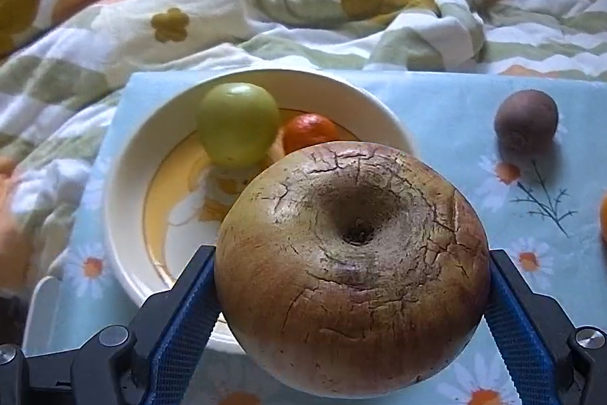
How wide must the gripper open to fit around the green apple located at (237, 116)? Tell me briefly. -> Just about 0.053m.
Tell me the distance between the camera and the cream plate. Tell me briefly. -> Somewhere near 0.257m.
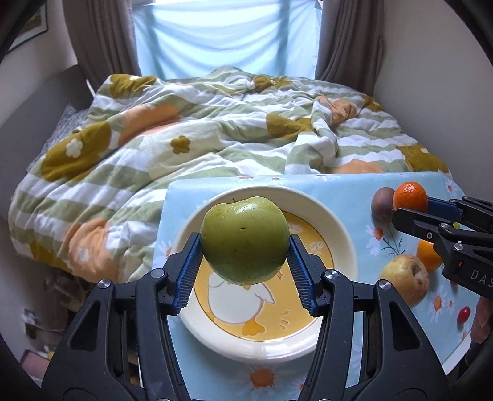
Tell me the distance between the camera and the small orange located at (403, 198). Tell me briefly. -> Somewhere near 0.112m.
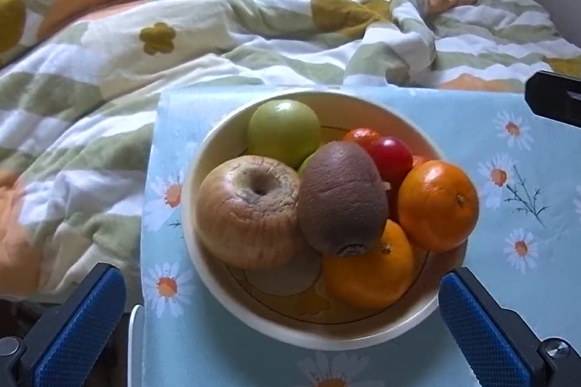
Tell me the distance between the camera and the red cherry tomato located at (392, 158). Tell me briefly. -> Somewhere near 0.248m.
